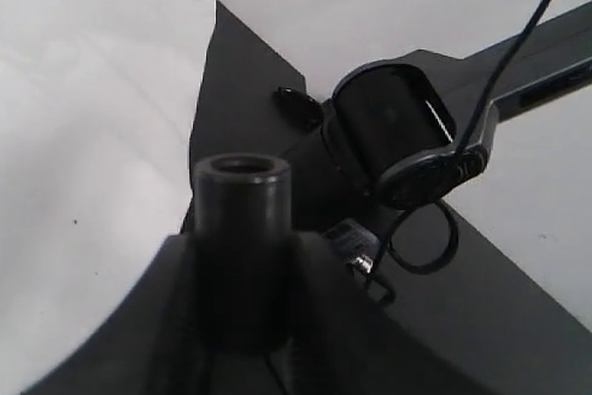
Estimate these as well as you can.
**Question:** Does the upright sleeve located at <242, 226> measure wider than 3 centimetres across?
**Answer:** No

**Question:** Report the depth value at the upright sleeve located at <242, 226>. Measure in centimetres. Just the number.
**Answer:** 10.3

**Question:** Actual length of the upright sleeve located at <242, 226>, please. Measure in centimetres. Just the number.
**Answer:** 3.6

